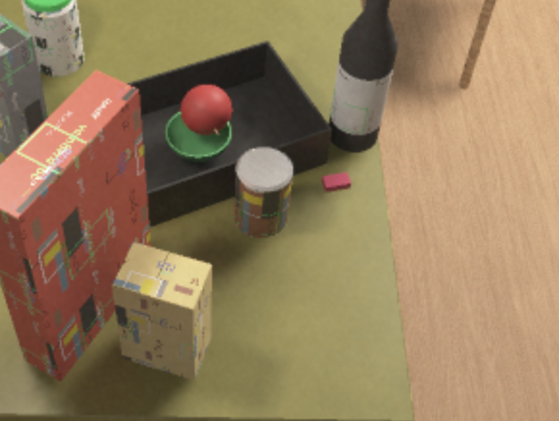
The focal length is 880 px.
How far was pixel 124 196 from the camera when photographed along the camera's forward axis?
0.995 meters

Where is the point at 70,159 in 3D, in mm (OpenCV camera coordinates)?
(-203, -49, 848)

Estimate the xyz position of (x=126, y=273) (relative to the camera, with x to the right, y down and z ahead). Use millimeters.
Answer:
(-168, 68, 967)

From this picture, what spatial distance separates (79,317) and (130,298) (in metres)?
0.099

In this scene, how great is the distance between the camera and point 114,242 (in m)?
1.028

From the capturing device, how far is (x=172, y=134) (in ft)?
4.206

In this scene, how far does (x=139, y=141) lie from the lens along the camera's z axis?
96.9 centimetres

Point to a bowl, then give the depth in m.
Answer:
(195, 141), 1.295 m

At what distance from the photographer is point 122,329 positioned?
1.030 metres

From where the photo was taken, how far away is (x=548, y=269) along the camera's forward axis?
214.3 cm

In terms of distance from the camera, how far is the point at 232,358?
1100 mm

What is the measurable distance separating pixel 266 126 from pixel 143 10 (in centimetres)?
33.3

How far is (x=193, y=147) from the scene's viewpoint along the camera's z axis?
1288 mm

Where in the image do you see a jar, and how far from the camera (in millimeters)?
(53, 24), 1274 millimeters

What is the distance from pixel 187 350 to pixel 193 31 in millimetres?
625

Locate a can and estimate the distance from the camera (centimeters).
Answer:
[263,192], 112.4 centimeters
